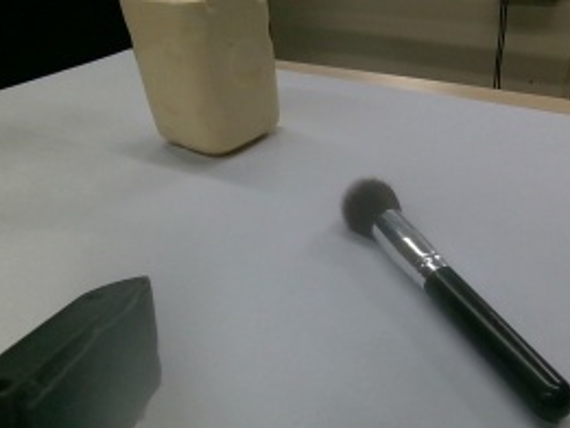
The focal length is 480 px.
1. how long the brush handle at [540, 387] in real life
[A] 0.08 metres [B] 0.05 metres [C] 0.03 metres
A
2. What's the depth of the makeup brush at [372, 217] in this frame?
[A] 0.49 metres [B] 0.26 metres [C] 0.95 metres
B
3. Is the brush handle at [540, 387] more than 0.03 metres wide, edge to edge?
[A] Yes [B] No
B
